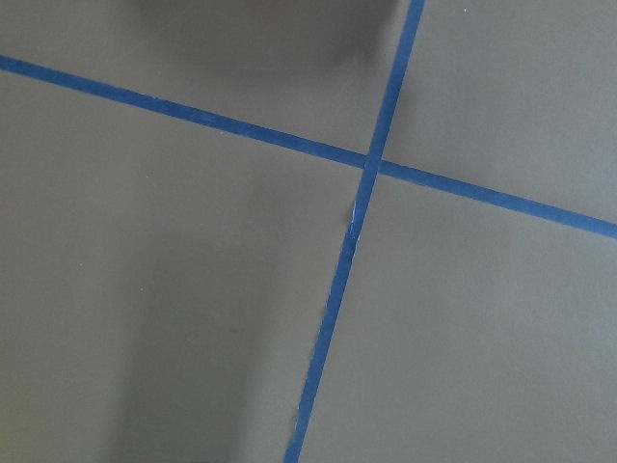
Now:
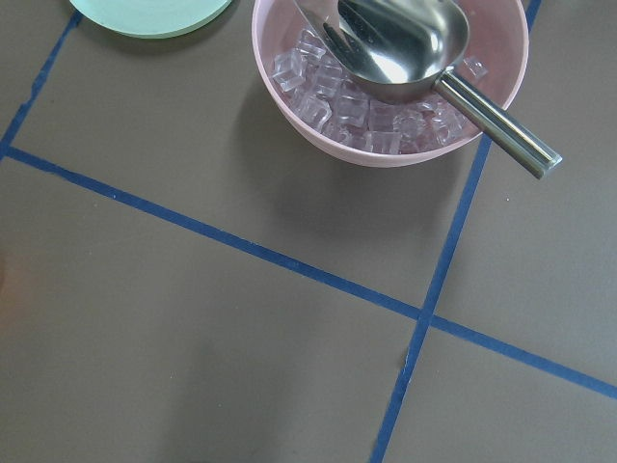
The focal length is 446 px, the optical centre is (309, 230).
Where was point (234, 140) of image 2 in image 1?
out of view
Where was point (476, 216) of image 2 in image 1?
[427, 35]
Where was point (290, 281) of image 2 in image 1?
[207, 139]
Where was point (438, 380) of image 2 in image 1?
[391, 234]
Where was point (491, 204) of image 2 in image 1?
[444, 19]
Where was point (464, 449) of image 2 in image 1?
[426, 306]
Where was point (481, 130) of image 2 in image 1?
out of view
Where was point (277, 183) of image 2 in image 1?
[177, 21]
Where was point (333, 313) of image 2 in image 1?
[262, 172]
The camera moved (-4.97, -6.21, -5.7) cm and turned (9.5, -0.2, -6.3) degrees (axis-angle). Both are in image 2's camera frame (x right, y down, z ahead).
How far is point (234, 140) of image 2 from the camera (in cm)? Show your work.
Same point in image 1: out of view, so can't triangulate
Estimated depth ≈ 40.0 cm
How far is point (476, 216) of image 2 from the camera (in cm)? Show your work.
Same point in image 1: (427, 35)
Lens distortion: small
Without the rotation = (427, 35) rotated by (-9.5, 0.2, 6.3) degrees = (438, 131)
Disparity in y = 131 - 216 = -85 px
Pixels from centre = 131 - 230 = -99 px
Depth = (focal length × move down - pixels from centre × move ahead) / disparity = (446 × (-6.21) - (-99) × (-5.7)) / (-85) = (-2769.66 - 564.3) / (-85) = -3333.96 / (-85) = 39.2 cm
